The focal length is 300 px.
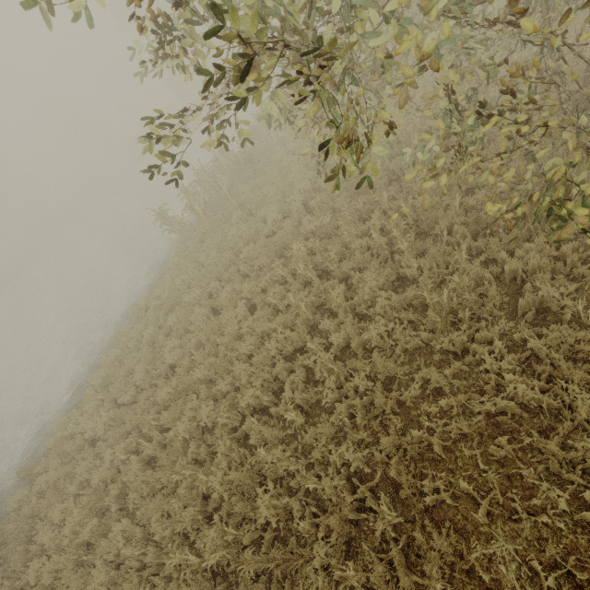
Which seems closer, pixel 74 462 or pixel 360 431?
pixel 360 431

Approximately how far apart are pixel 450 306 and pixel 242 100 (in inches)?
177

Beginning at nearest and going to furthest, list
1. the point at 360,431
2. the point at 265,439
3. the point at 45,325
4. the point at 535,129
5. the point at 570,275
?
1. the point at 535,129
2. the point at 360,431
3. the point at 570,275
4. the point at 265,439
5. the point at 45,325

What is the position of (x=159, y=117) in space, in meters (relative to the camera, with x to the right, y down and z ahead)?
(-1.67, -2.18, 3.62)

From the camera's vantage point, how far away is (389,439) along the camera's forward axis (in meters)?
4.39

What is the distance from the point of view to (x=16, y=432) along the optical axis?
1266 cm

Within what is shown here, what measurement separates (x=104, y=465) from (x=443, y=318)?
29.2ft

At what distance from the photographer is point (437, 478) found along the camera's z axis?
424cm

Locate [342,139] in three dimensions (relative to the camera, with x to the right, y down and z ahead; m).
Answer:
(0.33, -1.08, 2.04)

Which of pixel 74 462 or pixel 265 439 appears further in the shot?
pixel 74 462

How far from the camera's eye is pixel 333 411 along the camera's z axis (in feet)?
18.4

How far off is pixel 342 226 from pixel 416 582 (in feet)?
22.3

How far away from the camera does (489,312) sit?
16.8ft

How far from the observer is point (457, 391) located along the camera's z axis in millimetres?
4727

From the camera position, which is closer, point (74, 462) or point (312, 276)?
point (312, 276)

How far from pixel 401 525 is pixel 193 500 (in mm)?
3999

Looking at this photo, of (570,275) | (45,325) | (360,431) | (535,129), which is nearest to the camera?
(535,129)

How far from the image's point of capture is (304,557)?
13.4ft

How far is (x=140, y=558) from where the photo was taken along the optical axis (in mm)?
5625

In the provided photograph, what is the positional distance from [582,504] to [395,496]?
84.3 inches
